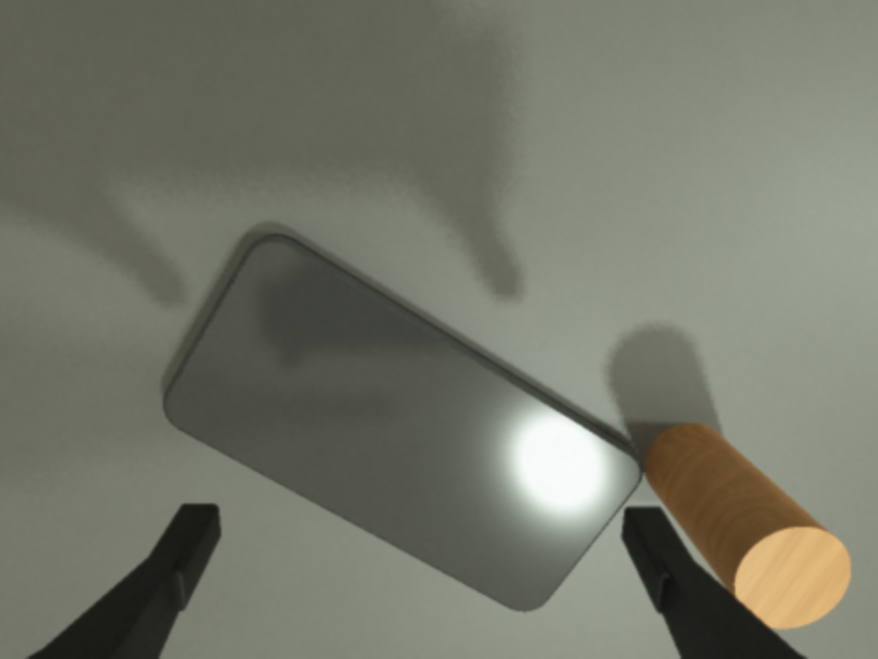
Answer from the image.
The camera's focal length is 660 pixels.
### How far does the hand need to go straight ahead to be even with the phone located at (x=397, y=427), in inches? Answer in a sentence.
In the gripper's forward direction, the gap from the tips to the phone located at (x=397, y=427) measures 2.5 inches.

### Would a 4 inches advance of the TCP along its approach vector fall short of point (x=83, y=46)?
No

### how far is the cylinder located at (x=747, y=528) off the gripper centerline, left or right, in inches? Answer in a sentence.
For the fingers to line up with the cylinder located at (x=747, y=528), the hand should shift 3.4 inches to the right.

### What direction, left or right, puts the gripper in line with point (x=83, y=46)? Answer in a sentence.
With the gripper as reference, point (x=83, y=46) sits to the left.

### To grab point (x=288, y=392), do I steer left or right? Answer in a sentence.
With the gripper as reference, point (x=288, y=392) sits to the left.

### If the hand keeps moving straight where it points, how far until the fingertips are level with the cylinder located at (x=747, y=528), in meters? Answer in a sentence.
The fingertips would come level with the cylinder located at (x=747, y=528) after a forward move of 0.016 meters.

